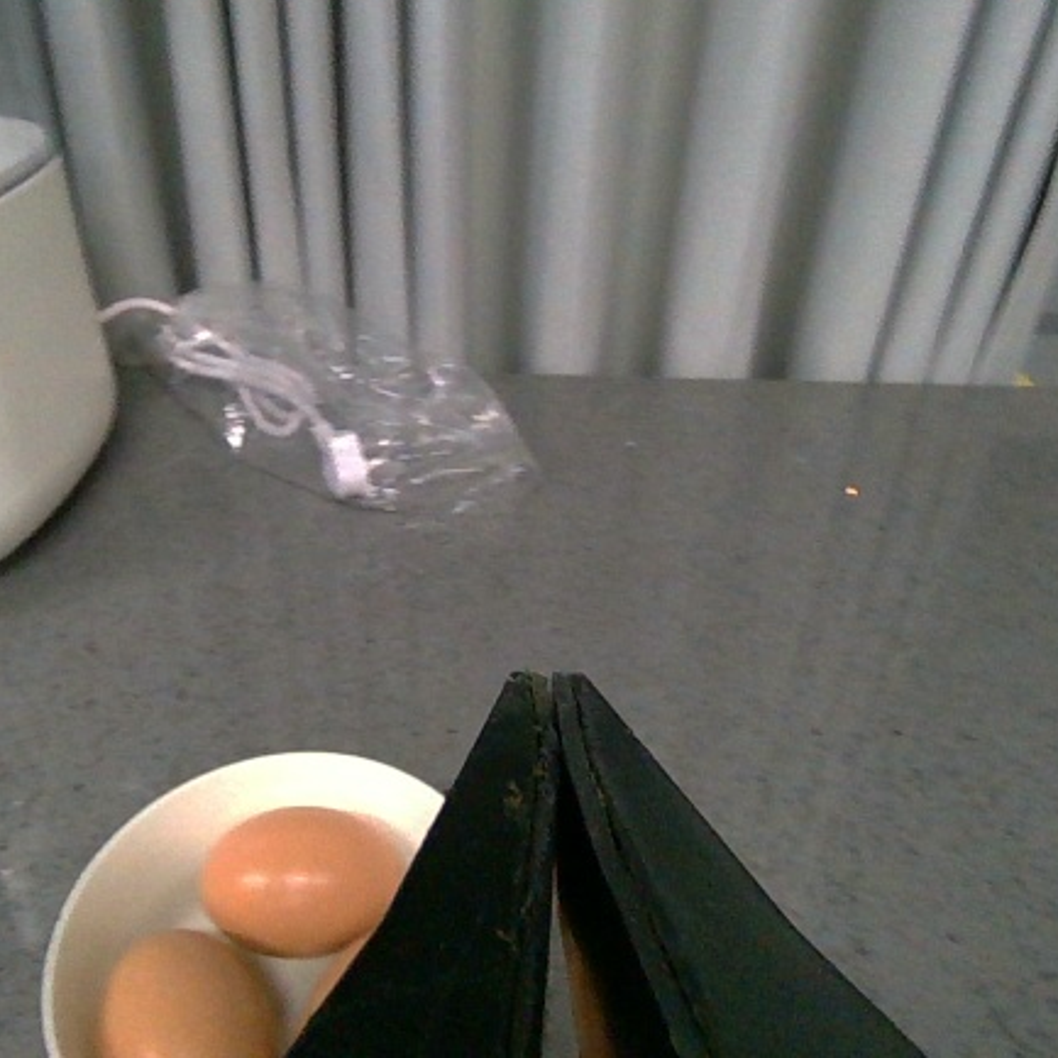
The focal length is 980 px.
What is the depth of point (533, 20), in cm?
52.6
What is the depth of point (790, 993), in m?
0.06
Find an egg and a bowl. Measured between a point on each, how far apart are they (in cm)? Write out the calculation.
Egg: pixel (301, 880), depth ≈ 26.6 cm
Bowl: pixel (138, 888), depth ≈ 27.0 cm
Gap across the image ≈ 4.7 cm
Depth gap = 27.0 - 26.6 = 0.4 cm
Total distance = √(gap across the image² + depth gap²) = √(4.7² + 0.4²) = 4.7 cm
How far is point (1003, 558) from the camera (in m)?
0.46
